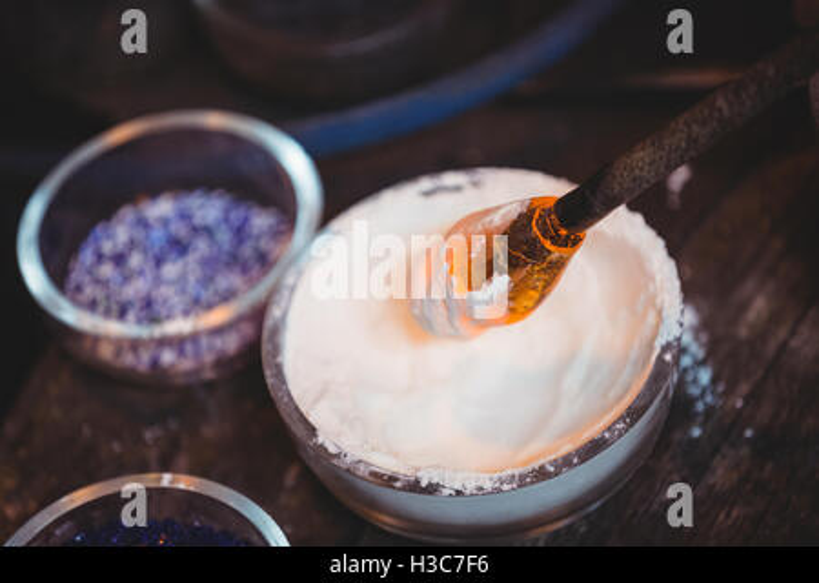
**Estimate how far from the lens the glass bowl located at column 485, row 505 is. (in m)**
Estimated at 0.332 m.

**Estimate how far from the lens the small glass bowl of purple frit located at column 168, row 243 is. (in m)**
Estimated at 0.442 m.

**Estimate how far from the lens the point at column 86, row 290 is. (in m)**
Estimated at 0.434 m.

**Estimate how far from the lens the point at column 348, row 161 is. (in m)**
Estimated at 0.459 m.

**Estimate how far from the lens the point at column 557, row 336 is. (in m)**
Estimated at 0.359 m.

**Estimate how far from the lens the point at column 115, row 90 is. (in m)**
Estimated at 0.505 m.

